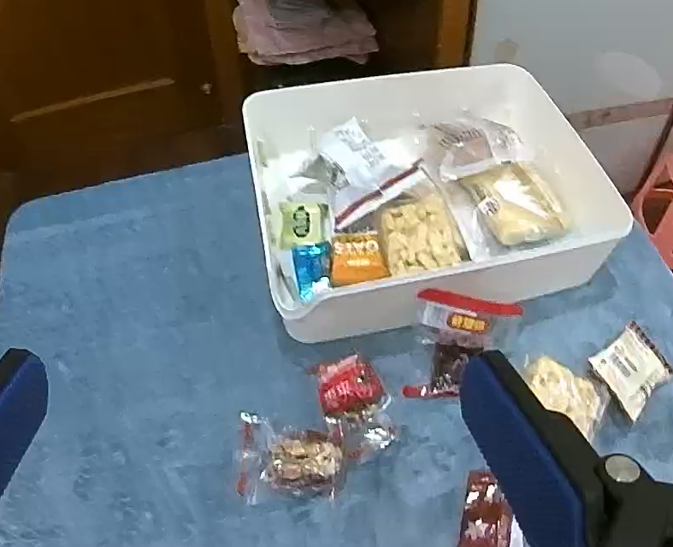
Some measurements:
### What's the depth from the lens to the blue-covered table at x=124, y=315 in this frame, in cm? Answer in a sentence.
Looking through the camera, the blue-covered table at x=124, y=315 is about 44.6 cm away.

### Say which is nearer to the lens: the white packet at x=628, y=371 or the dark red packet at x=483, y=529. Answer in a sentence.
Between the white packet at x=628, y=371 and the dark red packet at x=483, y=529, the one more in the foreground is the dark red packet.

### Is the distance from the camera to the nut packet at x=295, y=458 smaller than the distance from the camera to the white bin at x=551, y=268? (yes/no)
Yes

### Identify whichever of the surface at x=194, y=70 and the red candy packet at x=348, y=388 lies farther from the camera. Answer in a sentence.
Comparing the red candy packet at x=348, y=388 and the surface at x=194, y=70, the more distant object is the surface at x=194, y=70.

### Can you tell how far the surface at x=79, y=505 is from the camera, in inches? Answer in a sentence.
In this image, the depth of the surface at x=79, y=505 is roughly 13.6 in.

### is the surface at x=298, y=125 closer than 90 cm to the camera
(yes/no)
Yes

